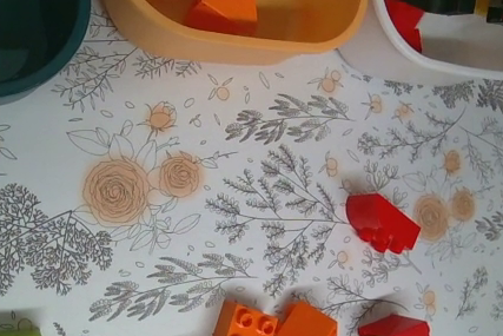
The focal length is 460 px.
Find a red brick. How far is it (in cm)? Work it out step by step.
Pixel: (383, 222)
Edges: (347, 198), (412, 249)
Apparent size = √((412 − 347)² + (249 − 198)²) = 83 px
Physical size ≈ 5.8 cm
Distance from the camera = focal length × physical size / apparent size = 460 × 5.8 / 83 = 32.1 cm
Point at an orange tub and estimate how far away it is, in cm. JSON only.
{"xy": [303, 2], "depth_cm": 32.4}
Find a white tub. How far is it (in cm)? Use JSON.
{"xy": [456, 44], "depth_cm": 40.0}
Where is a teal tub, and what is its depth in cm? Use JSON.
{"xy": [8, 50], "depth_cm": 25.6}
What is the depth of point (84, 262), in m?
0.268
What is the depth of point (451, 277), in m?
0.384
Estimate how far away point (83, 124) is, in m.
0.273
